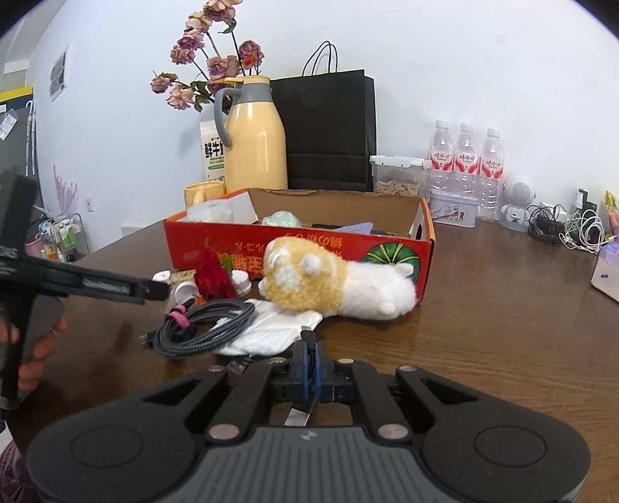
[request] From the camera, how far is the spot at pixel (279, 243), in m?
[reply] 0.213 metres.
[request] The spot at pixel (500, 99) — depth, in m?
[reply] 0.476 metres.
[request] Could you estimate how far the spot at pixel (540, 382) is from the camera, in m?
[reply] 0.172 metres.
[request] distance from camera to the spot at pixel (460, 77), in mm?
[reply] 495 millimetres.
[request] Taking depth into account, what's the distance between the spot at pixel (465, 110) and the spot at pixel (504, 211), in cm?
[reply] 26.3 centimetres.
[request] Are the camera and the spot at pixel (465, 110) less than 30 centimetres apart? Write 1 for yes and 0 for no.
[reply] 0
